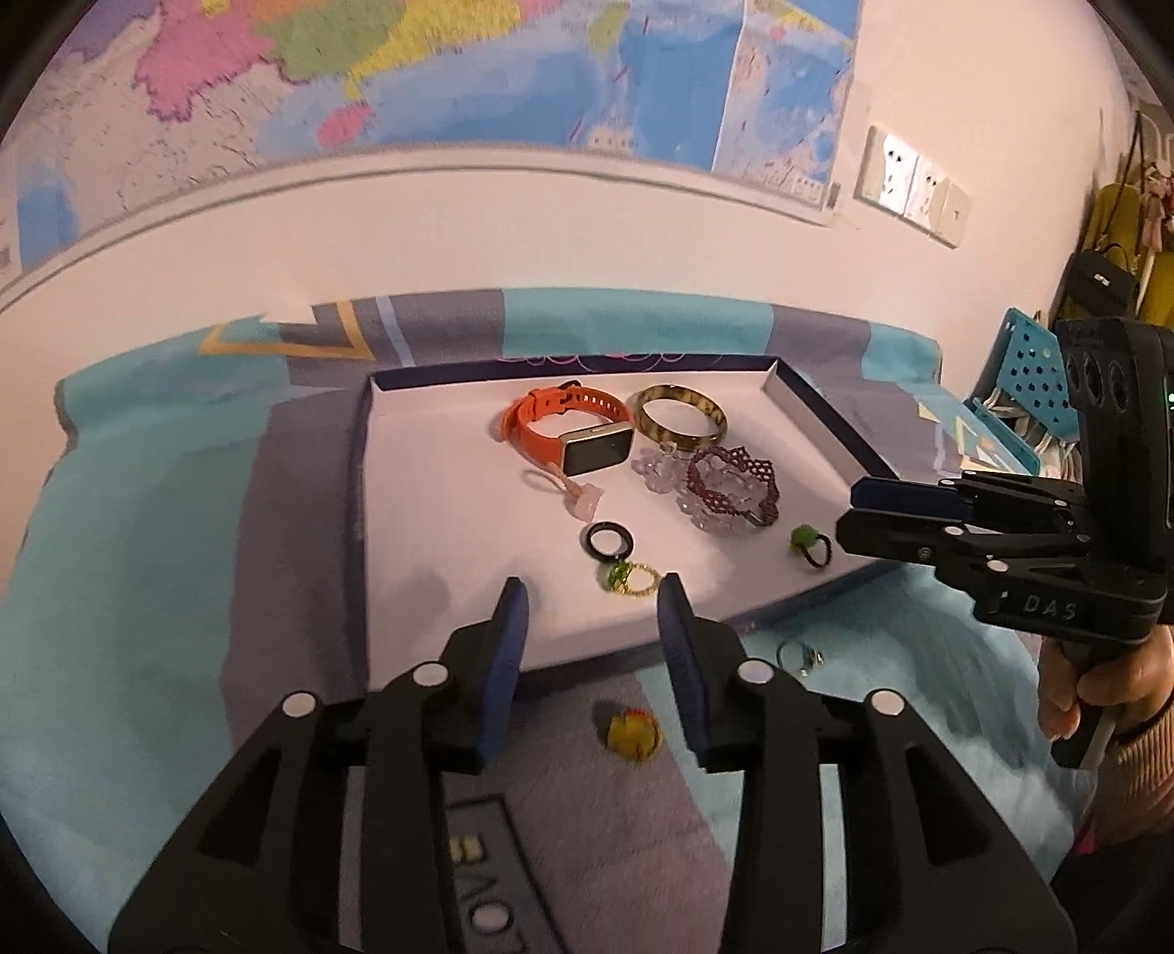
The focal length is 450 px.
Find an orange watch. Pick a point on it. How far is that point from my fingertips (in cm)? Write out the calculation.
Where the fingertips would meet: pixel (590, 591), depth ≈ 13.1 cm
Orange watch: pixel (605, 445), depth ≈ 23.6 cm
Ahead = object depth - fingertip depth = 23.6 - 13.1 = 10.5 cm
Right of the fingertips ≈ 0.8 cm
Down from the fingertips ≈ -4.9 cm
Total distance = √(ahead² + right² + down²) = √(10.5² + 0.8² + (-4.9)²) = 11.6 cm
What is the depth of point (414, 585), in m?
0.176
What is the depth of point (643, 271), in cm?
34.6
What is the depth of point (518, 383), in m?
0.271
